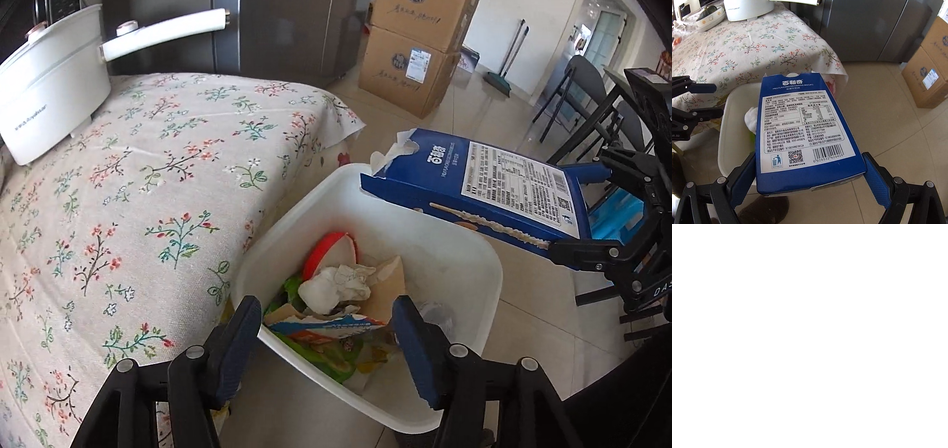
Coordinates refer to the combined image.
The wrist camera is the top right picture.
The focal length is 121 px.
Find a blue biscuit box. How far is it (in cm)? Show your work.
Position in the image: (803, 124)
Opposite edges: (755, 138), (846, 123)
Apparent size = sqrt((846 - 755)^2 + (138 - 123)^2) = 92 px
Actual size: about 8.4 cm
Distance = focal length * actual size / apparent size = 121 * 8.4 / 92 = 11.0 cm
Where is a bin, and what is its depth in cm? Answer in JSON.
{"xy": [727, 120], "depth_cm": 22.4}
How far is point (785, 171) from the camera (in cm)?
8.3
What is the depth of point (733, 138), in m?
0.239
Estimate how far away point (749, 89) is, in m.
0.263
